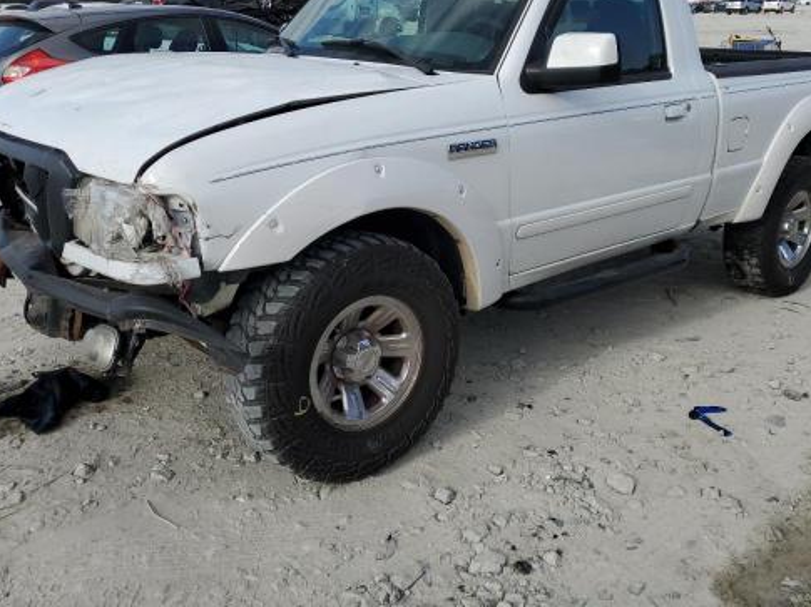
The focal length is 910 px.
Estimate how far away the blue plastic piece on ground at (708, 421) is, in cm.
400.8
